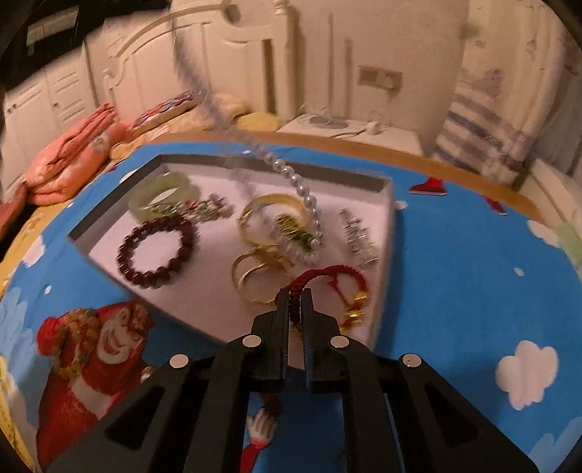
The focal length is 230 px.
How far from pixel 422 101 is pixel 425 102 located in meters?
0.013

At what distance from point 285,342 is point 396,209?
0.181 m

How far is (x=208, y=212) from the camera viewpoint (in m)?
0.201

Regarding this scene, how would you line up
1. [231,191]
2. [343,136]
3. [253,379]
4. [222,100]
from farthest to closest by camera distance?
1. [222,100]
2. [343,136]
3. [231,191]
4. [253,379]

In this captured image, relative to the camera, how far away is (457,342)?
0.371 feet

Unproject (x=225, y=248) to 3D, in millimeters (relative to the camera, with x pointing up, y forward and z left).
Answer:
(-10, 181, 53)

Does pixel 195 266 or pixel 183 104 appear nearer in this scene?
pixel 195 266

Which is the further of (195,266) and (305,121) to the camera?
(305,121)

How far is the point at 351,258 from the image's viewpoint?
0.166 meters

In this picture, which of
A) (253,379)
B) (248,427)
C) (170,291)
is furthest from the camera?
(170,291)

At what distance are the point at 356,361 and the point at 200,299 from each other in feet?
0.395

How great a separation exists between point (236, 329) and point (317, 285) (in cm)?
6.1

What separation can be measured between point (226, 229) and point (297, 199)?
6.9 centimetres

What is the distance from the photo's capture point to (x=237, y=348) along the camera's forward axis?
0.070 metres

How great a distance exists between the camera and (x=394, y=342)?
4.80 inches

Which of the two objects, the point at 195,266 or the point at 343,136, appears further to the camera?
the point at 343,136

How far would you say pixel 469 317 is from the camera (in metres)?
0.124

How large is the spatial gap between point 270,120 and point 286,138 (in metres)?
0.637

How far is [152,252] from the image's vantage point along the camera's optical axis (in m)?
0.181

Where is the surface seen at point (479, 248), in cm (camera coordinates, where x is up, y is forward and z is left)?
(-1.1, 16.6, -18.0)

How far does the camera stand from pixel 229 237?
0.620ft

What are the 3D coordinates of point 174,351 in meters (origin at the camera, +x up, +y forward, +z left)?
(-0.074, 0.122, 0.076)

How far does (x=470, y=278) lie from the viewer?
146 millimetres
